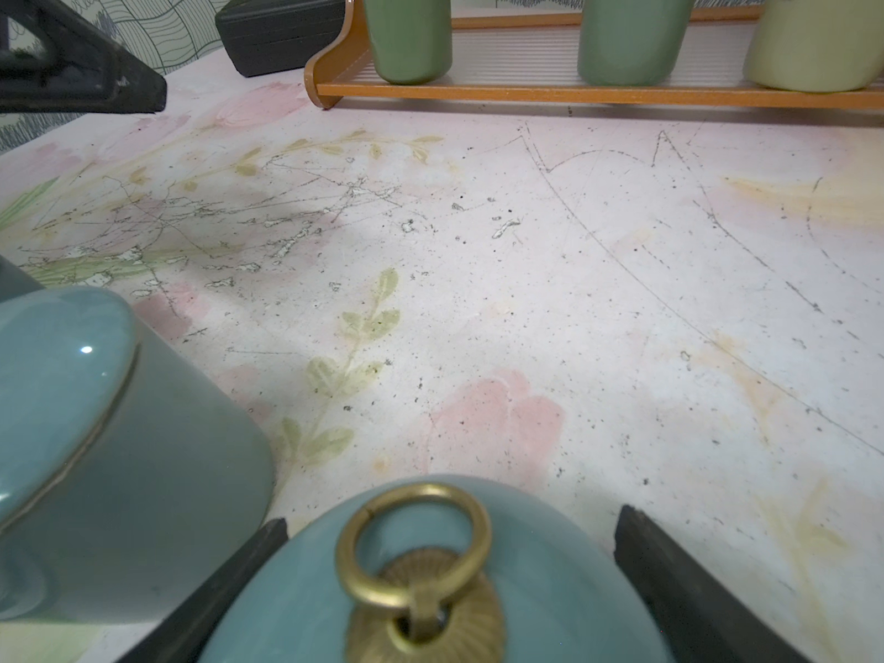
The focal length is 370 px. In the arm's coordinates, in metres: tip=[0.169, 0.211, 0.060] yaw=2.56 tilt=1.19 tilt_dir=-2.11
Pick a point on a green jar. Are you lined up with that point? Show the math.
Green jar: pixel (631, 31)
Spot straight below the gripper: (453, 535)
Gap right in the picture: about 0.131 m
Gap up in the picture: about 0.304 m
Picture right, in the arm's axes = (cos(yaw), sin(yaw)) = (cos(2.56), sin(2.56)) = (-0.836, 0.549)
Picture up, in the arm's axes = (-sin(yaw), cos(yaw)) = (-0.549, -0.836)
Move = gap right * picture right + gap up * picture up = 0.131 * (-0.836, 0.549) + 0.304 * (-0.549, -0.836) = (-0.276, -0.182) m
Target = tip + move = (0.169, 0.211) + (-0.276, -0.182) = (-0.107, 0.029) m
Distance to move = sqrt((-0.276)^2 + (-0.182)^2) = 0.331 m
Lined up (within 0.02 m)? 0.331 >= 0.02, so no
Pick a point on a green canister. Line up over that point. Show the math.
Green canister: pixel (822, 45)
Spot straight below the gripper: (453, 535)
Gap right in the picture: about 0.231 m
Gap up in the picture: about 0.249 m
Picture right, in the arm's axes = (cos(yaw), sin(yaw)) = (cos(2.56), sin(2.56)) = (-0.836, 0.549)
Picture up, in the arm's axes = (-sin(yaw), cos(yaw)) = (-0.549, -0.836)
Move = gap right * picture right + gap up * picture up = 0.231 * (-0.836, 0.549) + 0.249 * (-0.549, -0.836) = (-0.330, -0.081) m
Target = tip + move = (0.169, 0.211) + (-0.330, -0.081) = (-0.161, 0.130) m
Distance to move = sqrt((-0.330)^2 + (-0.081)^2) = 0.340 m
Lined up before moving (within 0.02 m)? 0.340 >= 0.02, so no
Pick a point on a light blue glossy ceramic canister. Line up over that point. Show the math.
Light blue glossy ceramic canister: pixel (100, 471)
Spot straight below the gripper: (453, 535)
Gap right in the picture: about -0.085 m
Gap up in the picture: about 0.009 m
Picture right, in the arm's axes = (cos(yaw), sin(yaw)) = (cos(2.56), sin(2.56)) = (-0.836, 0.549)
Picture up, in the arm's axes = (-sin(yaw), cos(yaw)) = (-0.549, -0.836)
Move = gap right * picture right + gap up * picture up = -0.085 * (-0.836, 0.549) + 0.009 * (-0.549, -0.836) = (0.066, -0.054) m
Target = tip + move = (0.169, 0.211) + (0.066, -0.054) = (0.235, 0.157) m
Distance to move = sqrt(0.066^2 + (-0.054)^2) = 0.085 m
Lined up before moving (within 0.02 m)? 0.085 >= 0.02, so no
